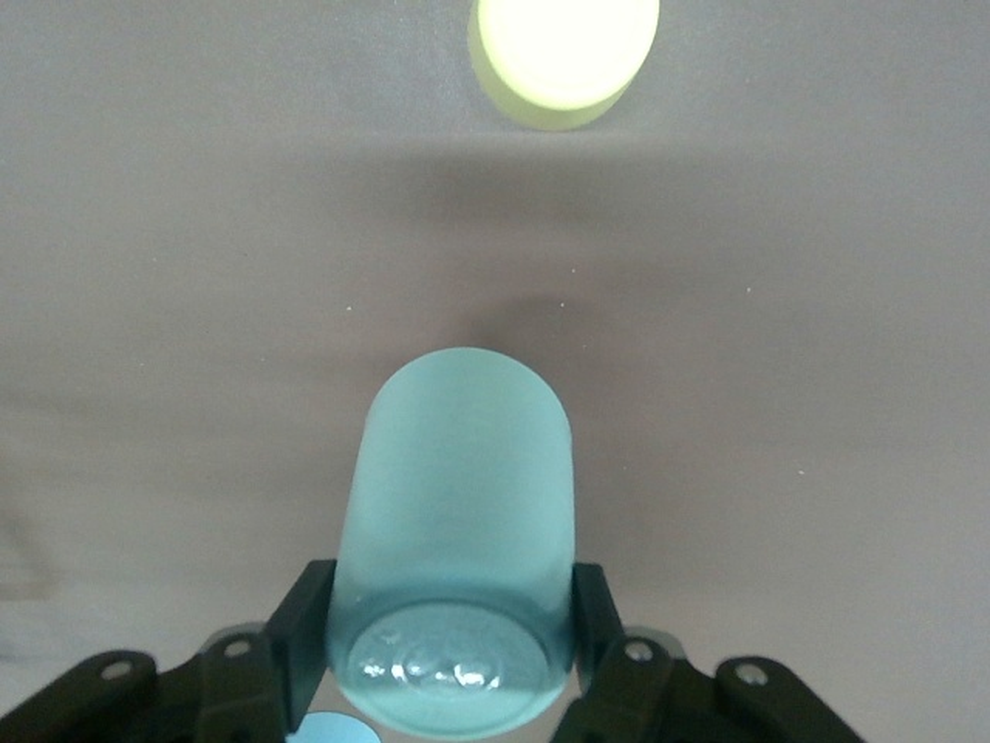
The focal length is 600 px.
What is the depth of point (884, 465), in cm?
34.2
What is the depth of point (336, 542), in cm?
37.7
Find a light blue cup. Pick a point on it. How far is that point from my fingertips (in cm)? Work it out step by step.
Where the fingertips would meet: pixel (459, 592), depth ≈ 16.4 cm
Light blue cup: pixel (452, 638), depth ≈ 12.6 cm
Ahead = object depth - fingertip depth = 12.6 - 16.4 = -3.8 cm
Right of the fingertips ≈ 0.1 cm
Down from the fingertips ≈ -0.4 cm
Total distance = √(ahead² + right² + down²) = √((-3.8)² + 0.1² + (-0.4)²) = 3.8 cm
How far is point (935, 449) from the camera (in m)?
0.34
